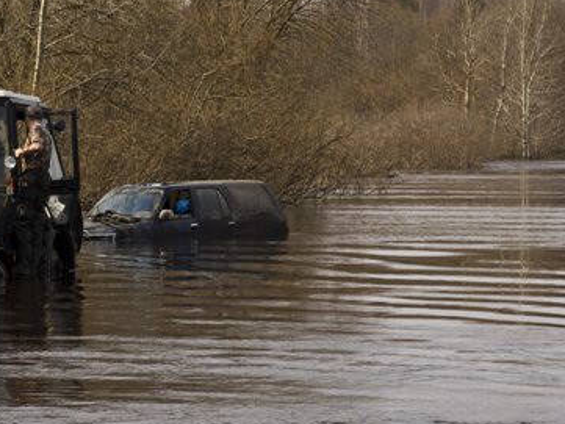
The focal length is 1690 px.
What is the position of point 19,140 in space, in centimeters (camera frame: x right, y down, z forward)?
(-368, -101, 2367)

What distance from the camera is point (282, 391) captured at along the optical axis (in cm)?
1379

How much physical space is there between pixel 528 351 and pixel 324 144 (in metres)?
33.4

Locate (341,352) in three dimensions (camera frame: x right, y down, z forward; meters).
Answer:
(0.58, 1.36, 16.42)

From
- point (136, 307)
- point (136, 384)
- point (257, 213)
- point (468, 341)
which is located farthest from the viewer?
point (257, 213)

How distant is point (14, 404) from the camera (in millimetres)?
13099

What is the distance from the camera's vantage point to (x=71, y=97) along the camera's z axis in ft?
126

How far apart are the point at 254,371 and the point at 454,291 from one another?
8.67 metres

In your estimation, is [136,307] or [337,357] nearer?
[337,357]

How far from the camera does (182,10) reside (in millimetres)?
48548

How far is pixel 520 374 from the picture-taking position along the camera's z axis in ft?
48.8

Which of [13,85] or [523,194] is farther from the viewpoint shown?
[523,194]

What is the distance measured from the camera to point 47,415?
12.6 meters

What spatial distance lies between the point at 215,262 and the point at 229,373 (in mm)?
13484

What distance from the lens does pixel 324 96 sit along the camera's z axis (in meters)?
63.9

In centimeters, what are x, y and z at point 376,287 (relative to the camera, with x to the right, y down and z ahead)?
(133, 106, 2402)

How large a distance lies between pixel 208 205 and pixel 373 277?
7637 millimetres

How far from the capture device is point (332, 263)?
28.5 metres

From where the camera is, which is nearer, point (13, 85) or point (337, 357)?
point (337, 357)

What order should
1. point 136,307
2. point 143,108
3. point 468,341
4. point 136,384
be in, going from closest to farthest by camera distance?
point 136,384, point 468,341, point 136,307, point 143,108

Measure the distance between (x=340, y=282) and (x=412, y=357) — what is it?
876 cm

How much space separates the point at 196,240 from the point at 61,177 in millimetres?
8326

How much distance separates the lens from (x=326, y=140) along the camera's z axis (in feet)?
183
